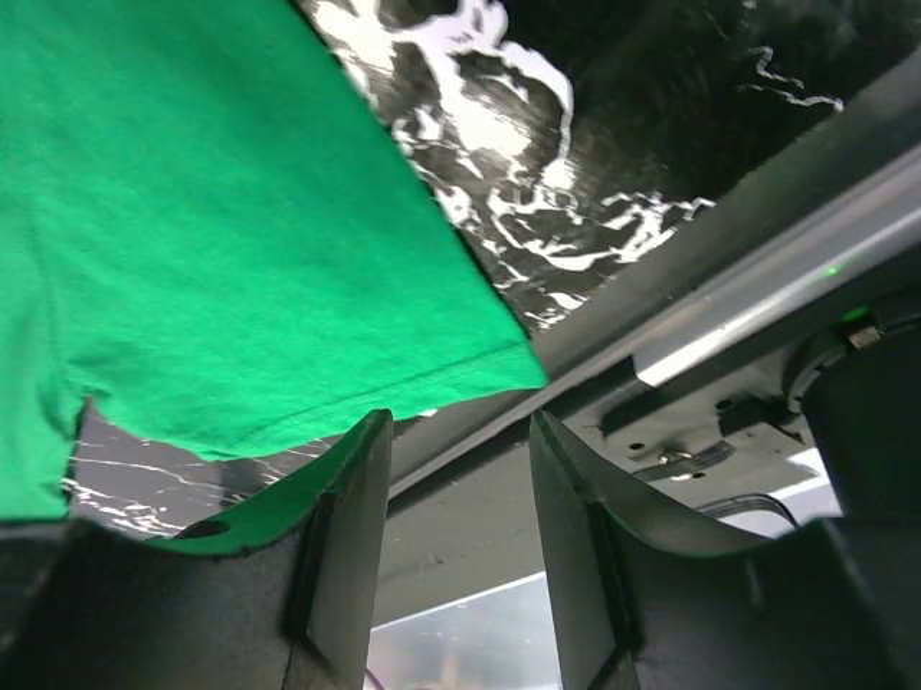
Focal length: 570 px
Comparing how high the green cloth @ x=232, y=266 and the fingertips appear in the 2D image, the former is higher.
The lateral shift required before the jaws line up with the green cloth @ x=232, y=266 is 7.0 cm to the left.
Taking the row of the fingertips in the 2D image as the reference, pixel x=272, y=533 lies below it.
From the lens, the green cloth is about 17.2 cm away.
